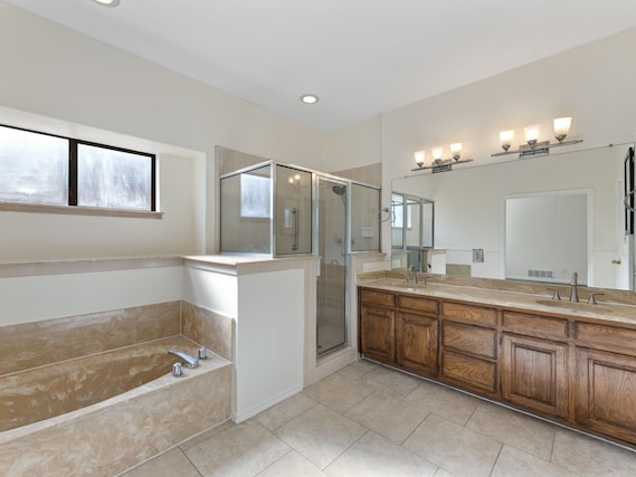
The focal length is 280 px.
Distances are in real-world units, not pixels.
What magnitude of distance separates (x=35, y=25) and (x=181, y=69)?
2.97 feet

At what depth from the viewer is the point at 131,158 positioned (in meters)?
2.73

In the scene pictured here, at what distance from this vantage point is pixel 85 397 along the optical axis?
2.11 meters

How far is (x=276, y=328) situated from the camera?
2318 mm

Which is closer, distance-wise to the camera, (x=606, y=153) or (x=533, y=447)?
(x=533, y=447)

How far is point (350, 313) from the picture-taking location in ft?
10.1

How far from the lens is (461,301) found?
2286mm

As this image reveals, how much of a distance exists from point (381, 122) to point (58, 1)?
2.83 meters

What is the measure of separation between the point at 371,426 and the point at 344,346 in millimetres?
1088

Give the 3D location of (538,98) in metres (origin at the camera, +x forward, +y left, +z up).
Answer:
(2.30, -1.87, 1.18)

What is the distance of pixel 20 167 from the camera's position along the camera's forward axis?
2183 millimetres

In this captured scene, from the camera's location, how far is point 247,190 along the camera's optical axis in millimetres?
2695

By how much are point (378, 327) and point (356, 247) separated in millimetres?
891

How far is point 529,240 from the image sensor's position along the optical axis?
7.84 feet

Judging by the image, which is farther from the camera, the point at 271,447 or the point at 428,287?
the point at 428,287

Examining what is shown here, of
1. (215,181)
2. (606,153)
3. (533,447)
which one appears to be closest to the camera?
(533,447)

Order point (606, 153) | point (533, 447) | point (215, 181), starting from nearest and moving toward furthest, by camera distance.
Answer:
point (533, 447) → point (606, 153) → point (215, 181)

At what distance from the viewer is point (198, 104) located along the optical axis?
9.03 ft

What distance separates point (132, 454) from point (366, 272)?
2.33 m

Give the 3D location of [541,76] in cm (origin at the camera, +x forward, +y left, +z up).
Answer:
(228, -188, 136)

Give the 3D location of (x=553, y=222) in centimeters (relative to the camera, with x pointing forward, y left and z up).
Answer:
(226, -197, 13)

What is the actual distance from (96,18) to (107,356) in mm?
2415
